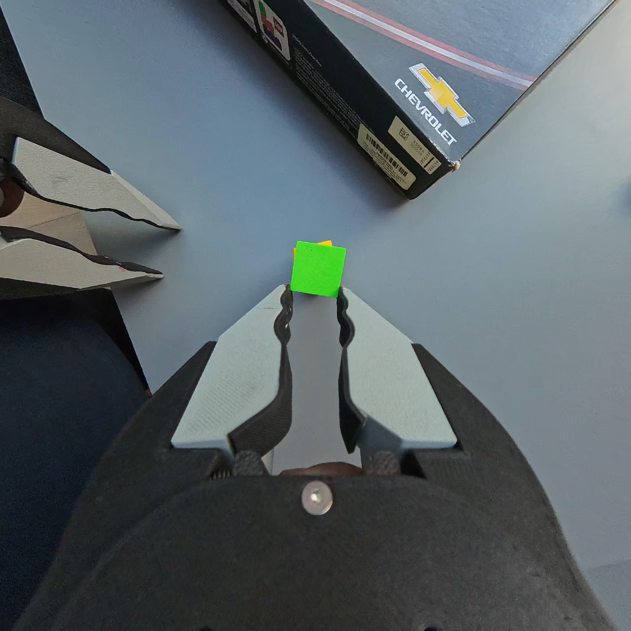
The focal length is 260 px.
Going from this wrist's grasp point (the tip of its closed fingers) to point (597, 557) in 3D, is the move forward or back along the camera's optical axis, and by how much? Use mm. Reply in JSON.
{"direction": "forward", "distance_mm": 122}

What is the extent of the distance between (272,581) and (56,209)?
1.400 m

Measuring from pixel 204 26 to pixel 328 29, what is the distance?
0.130 metres

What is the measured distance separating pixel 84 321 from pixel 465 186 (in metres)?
0.342

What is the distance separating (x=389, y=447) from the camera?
6.4 centimetres

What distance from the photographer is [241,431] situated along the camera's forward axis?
0.214 feet

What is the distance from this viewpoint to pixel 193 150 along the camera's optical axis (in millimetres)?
217

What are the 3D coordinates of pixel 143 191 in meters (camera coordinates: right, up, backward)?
(-0.144, 0.104, -0.222)

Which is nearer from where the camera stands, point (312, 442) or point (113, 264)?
point (113, 264)

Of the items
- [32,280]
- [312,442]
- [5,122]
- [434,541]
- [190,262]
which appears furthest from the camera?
[312,442]

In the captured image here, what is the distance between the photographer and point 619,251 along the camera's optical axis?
22.8cm

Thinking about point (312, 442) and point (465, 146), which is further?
point (312, 442)

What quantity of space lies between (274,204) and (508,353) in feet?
0.815

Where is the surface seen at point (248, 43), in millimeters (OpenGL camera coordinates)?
(-52, 210, -205)

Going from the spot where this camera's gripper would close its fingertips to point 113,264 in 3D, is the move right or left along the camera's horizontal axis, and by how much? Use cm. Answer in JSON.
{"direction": "left", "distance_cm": 14.1}

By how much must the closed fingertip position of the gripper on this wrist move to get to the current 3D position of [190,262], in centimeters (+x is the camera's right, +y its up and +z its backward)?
(-10.8, 3.2, -7.8)

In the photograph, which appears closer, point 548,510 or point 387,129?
point 548,510

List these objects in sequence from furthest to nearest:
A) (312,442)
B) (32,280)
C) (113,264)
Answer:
1. (312,442)
2. (113,264)
3. (32,280)

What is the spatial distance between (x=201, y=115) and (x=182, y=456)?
0.254 meters

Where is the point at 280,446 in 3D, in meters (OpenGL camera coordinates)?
(-0.034, -0.127, -0.257)

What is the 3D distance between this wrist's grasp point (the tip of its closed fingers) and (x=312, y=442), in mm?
173

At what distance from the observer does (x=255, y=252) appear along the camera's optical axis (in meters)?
0.230

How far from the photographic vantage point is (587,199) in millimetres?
222

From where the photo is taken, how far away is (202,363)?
0.085 m

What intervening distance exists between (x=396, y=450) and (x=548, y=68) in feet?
0.701

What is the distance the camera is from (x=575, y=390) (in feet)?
0.814

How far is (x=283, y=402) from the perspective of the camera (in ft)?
0.241
